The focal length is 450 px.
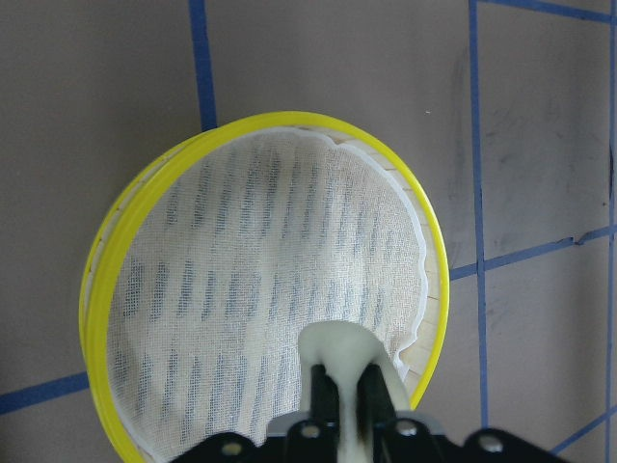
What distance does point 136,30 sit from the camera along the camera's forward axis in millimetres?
246

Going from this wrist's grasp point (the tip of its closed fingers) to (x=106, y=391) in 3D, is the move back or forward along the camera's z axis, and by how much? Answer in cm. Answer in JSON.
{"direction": "forward", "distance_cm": 3.3}

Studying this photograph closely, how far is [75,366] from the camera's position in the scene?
243 mm

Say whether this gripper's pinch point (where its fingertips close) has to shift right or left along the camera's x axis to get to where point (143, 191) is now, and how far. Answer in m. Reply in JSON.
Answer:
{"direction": "left", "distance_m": 0.086}

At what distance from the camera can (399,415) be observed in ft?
0.401

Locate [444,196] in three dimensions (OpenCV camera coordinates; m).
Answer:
(0.113, -0.029, 0.380)

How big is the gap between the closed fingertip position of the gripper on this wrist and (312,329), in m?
0.027

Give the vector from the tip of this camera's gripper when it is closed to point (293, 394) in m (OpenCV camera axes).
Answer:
(-0.024, 0.047, 0.126)

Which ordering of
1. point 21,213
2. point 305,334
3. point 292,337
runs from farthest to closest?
point 292,337 > point 21,213 > point 305,334

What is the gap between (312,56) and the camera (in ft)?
0.997

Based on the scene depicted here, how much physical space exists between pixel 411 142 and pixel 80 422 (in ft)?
0.963

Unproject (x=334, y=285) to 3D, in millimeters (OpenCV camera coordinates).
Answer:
(14, 35, 290)

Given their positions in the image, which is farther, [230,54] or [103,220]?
[230,54]

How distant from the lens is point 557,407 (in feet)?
1.647

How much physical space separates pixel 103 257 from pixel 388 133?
22.9 centimetres

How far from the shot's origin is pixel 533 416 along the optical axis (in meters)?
0.478

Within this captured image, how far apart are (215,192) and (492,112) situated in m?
0.279

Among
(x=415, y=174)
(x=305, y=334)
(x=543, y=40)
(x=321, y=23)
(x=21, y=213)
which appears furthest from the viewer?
(x=543, y=40)

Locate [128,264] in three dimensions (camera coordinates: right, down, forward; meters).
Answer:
(-0.094, 0.017, 0.228)

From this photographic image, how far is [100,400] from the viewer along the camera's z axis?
0.194 m

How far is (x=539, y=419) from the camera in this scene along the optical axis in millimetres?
485

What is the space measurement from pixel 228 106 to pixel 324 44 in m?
0.085

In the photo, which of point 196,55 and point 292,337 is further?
point 292,337

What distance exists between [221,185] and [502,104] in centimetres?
29.1

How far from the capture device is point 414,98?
354 millimetres

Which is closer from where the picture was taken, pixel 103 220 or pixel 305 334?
pixel 305 334

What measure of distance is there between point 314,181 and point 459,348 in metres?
0.232
